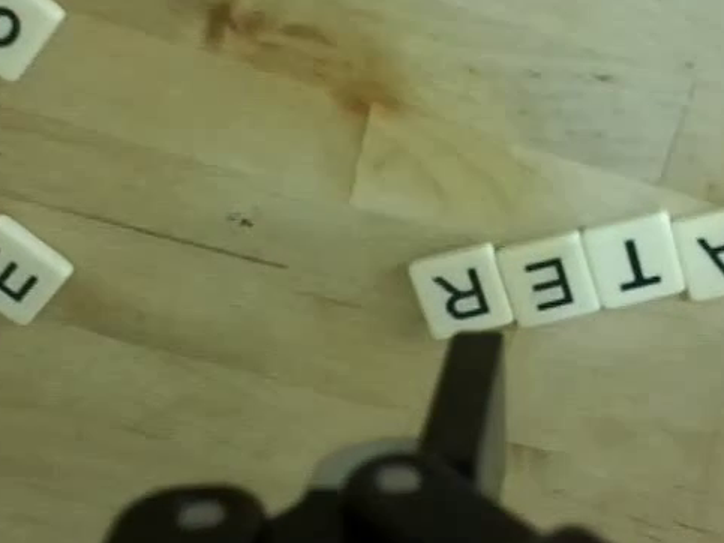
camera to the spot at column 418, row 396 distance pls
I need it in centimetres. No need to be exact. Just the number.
25

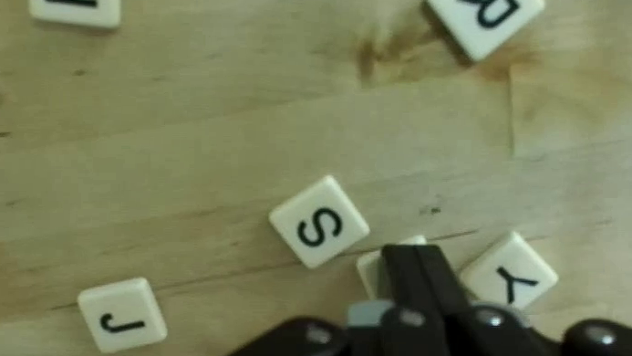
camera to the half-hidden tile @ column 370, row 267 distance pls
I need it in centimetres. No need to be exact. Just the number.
17

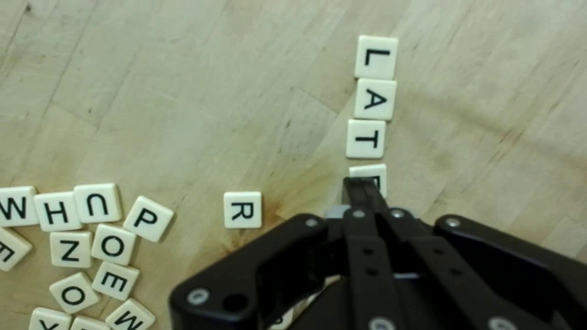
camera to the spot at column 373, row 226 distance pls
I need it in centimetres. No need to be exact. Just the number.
12

